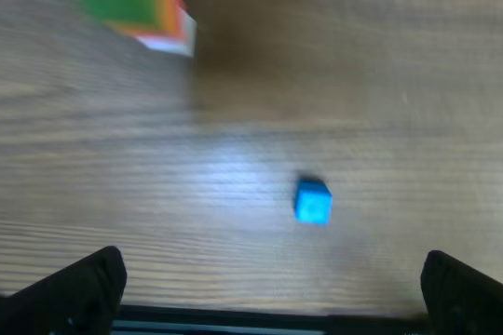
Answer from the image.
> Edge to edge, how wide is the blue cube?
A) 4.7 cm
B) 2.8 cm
B
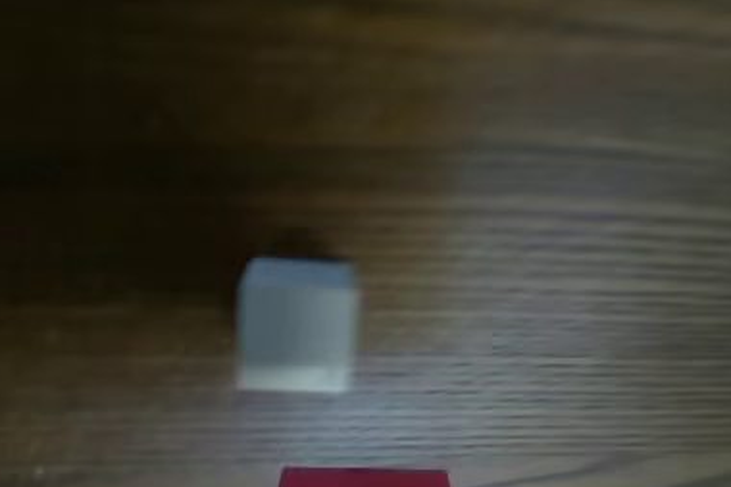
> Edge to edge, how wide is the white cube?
2.7 cm.
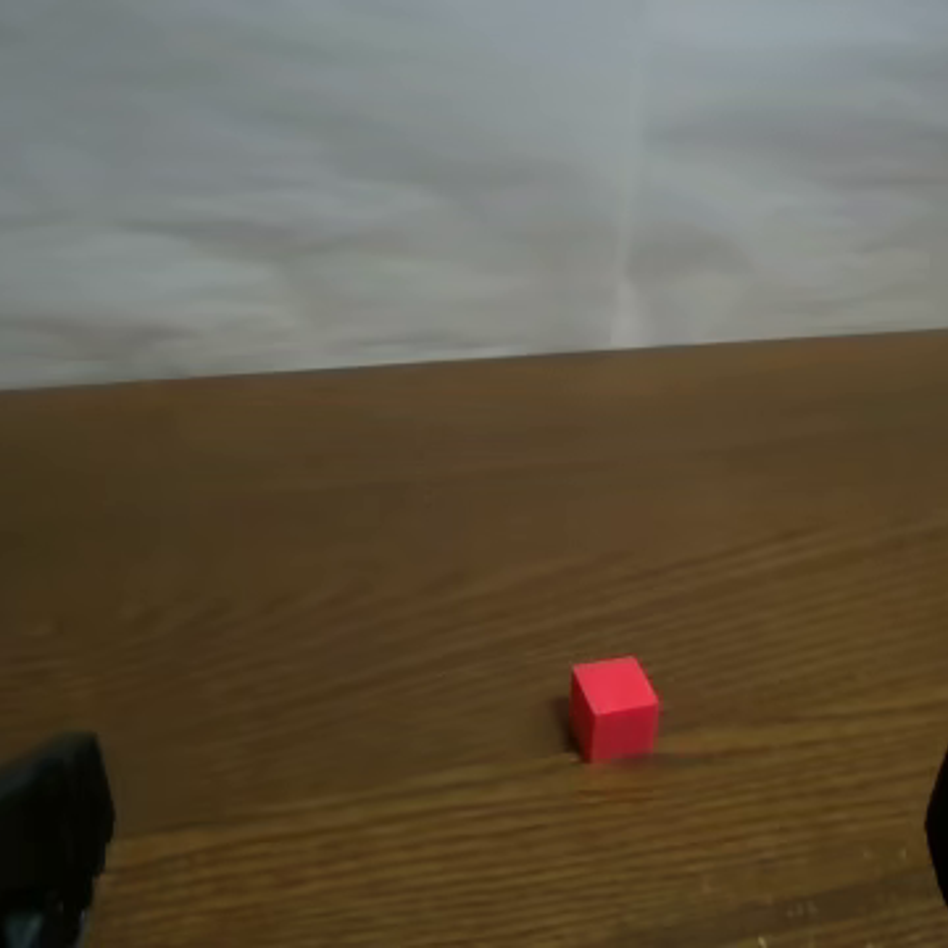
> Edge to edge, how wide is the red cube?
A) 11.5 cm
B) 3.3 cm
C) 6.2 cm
B
